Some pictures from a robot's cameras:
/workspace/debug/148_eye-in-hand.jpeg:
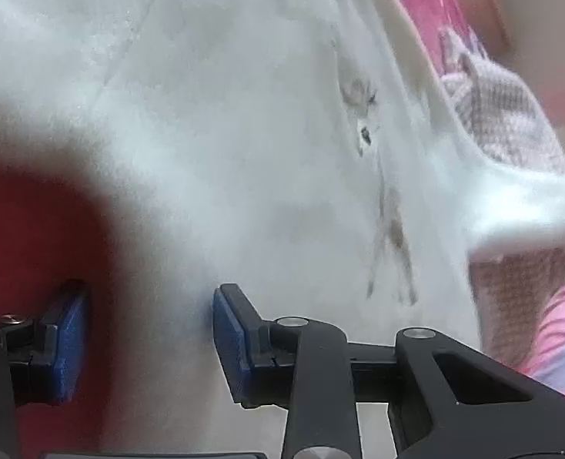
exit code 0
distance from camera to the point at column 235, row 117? Close to 21.8 cm.
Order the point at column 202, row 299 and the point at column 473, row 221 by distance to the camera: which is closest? The point at column 202, row 299 is in front.
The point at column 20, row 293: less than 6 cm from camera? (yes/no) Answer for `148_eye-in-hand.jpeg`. no
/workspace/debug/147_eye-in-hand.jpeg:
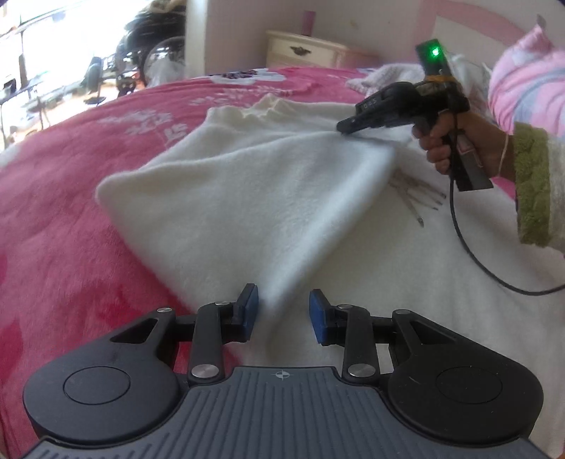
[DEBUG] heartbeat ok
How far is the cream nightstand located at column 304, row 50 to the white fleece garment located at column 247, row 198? Approximately 136.3 cm.
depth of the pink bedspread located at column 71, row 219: It's about 20.0 cm away.
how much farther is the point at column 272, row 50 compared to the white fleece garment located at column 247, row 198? It's 110.0 cm deeper.
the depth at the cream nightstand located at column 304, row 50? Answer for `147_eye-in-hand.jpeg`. Its depth is about 117.9 cm.
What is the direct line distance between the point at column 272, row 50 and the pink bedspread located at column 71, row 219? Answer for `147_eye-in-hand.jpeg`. Around 156.5 cm.
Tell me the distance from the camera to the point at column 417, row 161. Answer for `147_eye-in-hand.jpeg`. The depth is 33.6 cm.
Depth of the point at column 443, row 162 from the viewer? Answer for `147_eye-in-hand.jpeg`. About 24.1 cm from the camera.
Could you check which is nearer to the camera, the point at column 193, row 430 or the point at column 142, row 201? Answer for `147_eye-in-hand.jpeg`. That's the point at column 193, row 430.
